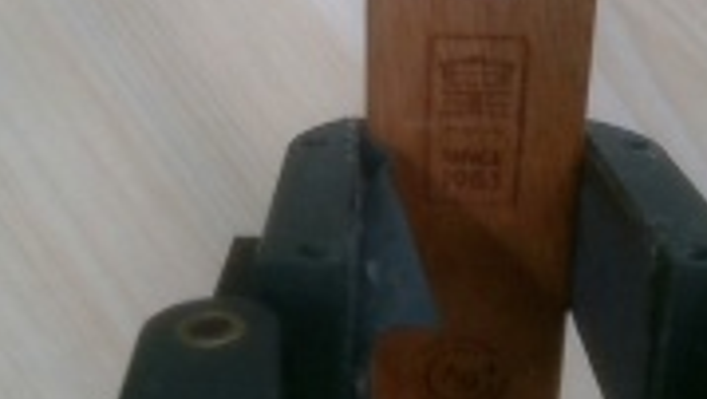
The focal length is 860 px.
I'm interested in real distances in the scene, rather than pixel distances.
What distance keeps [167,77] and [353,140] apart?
13.0cm

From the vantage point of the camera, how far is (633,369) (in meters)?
0.079

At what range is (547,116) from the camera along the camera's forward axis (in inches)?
3.44

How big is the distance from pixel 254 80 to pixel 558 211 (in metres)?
0.133

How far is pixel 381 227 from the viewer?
0.288 ft

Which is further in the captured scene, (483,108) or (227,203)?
(227,203)

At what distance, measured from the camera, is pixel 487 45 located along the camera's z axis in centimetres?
8.6

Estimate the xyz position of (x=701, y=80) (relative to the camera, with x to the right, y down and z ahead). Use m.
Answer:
(0.088, -0.030, 0.212)

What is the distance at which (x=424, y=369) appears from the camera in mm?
97

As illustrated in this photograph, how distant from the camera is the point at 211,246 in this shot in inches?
8.07

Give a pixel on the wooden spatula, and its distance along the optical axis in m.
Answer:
(483, 53), 0.086 m

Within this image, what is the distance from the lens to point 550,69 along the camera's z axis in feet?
0.282

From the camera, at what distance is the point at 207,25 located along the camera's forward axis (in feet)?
0.705

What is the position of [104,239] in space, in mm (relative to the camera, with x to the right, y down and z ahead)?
(-58, 9, 205)

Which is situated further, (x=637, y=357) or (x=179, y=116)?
(x=179, y=116)

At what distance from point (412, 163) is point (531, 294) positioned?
1.9 centimetres

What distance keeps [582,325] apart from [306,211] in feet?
0.112
